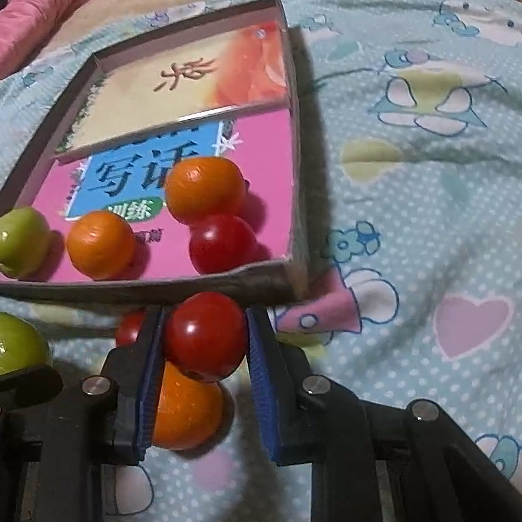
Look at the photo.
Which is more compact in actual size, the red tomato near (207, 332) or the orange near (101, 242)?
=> the red tomato
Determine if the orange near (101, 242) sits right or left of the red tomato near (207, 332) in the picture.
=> left
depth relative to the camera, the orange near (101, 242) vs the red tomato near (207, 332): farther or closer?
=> farther
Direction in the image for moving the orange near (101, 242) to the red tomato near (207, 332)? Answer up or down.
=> down
